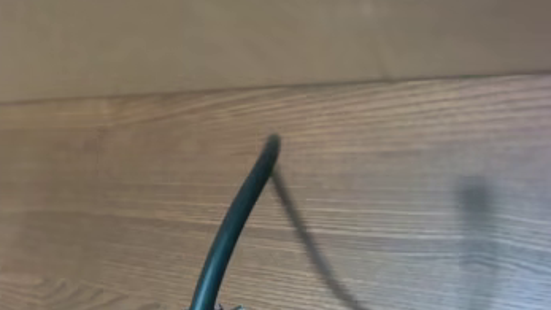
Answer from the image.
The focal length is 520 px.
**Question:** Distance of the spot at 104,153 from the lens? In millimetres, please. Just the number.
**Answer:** 660

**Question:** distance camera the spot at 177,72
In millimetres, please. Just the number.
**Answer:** 604

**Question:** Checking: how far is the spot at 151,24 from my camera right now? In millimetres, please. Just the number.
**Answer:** 518

